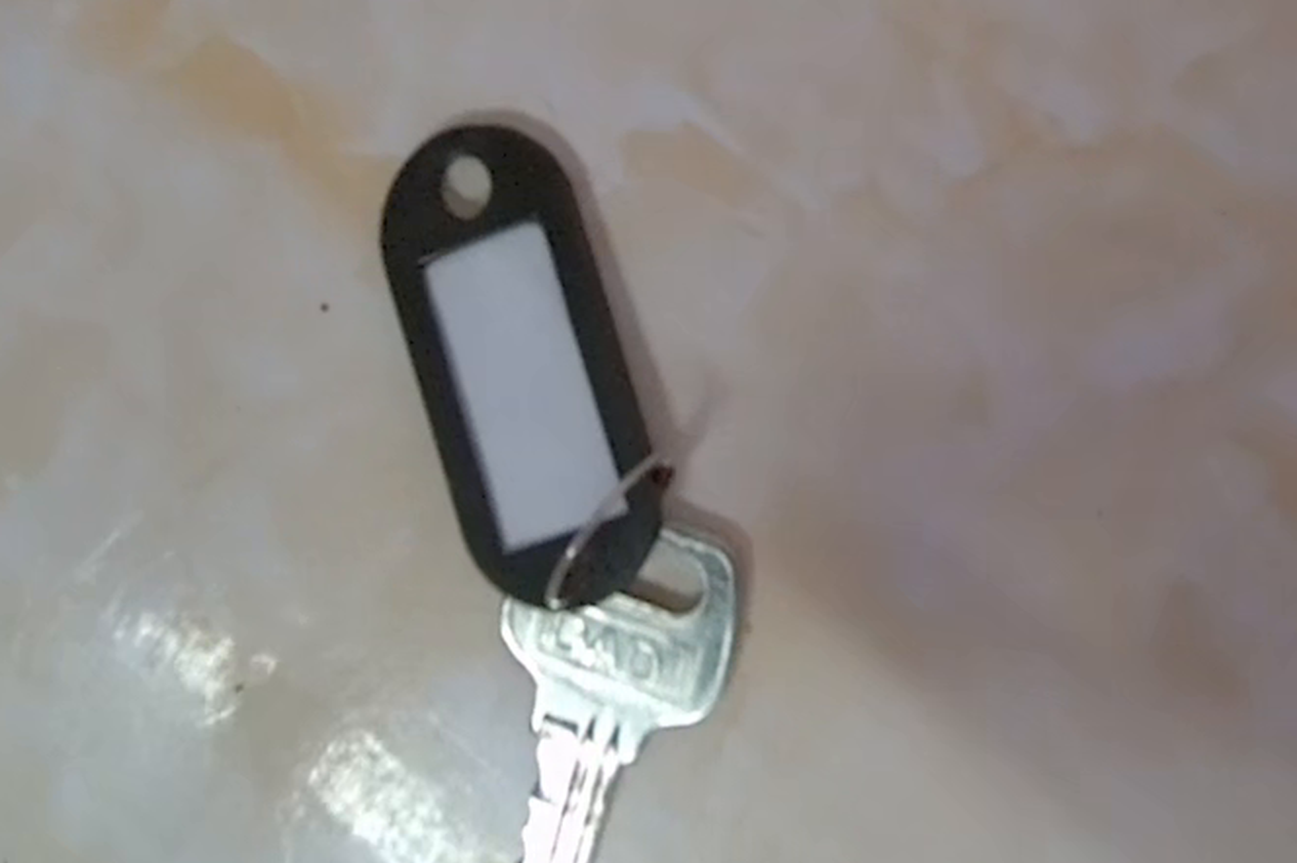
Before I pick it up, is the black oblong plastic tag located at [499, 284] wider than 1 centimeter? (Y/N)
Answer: Y
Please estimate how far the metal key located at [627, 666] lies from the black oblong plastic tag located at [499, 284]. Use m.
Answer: about 0.040 meters
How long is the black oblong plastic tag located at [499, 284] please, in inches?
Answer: about 1.9 inches
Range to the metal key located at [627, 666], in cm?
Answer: about 13.9 centimeters
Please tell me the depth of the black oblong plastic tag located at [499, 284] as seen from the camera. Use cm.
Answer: about 13.9 centimeters
